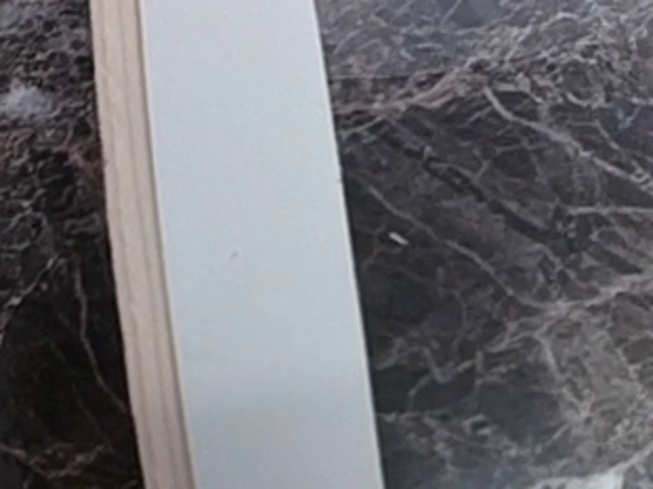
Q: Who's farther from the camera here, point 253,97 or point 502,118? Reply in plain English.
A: In this photo, of point 253,97 and point 502,118, the more distant one is point 502,118.
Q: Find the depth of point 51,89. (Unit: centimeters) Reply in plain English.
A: Seen from the camera, point 51,89 lies at a depth of 11.5 cm.
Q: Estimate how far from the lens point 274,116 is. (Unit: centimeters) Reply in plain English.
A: Point 274,116 appears at a camera distance of 10.2 cm.
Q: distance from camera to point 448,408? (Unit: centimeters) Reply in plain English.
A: The z-distance from the camera to point 448,408 is 11.4 cm.
